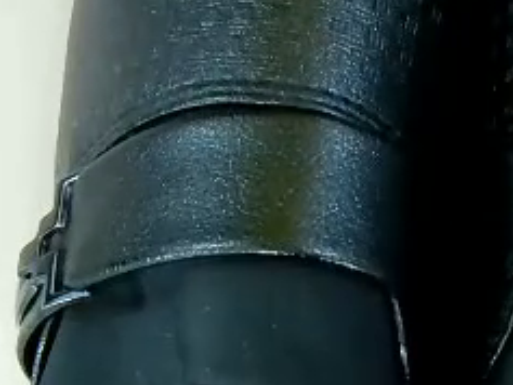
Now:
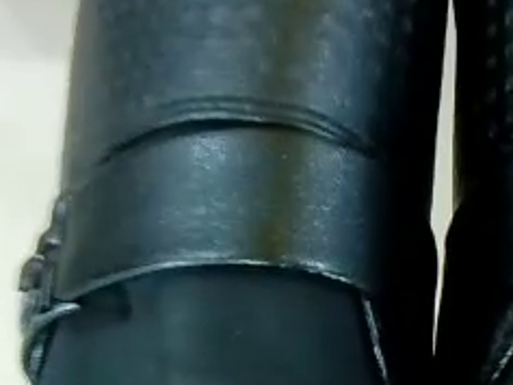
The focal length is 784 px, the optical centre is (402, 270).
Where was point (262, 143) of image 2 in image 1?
moved
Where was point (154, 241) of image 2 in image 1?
moved
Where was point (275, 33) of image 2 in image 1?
moved
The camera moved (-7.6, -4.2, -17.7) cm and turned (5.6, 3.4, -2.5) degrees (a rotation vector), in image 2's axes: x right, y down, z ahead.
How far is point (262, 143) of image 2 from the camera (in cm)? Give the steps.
Same point in image 1: it moved, so can't triangulate
Depth by eye ≈ 11.0 cm
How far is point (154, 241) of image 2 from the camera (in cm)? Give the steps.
Same point in image 1: it moved, so can't triangulate
Depth by eye ≈ 10.6 cm
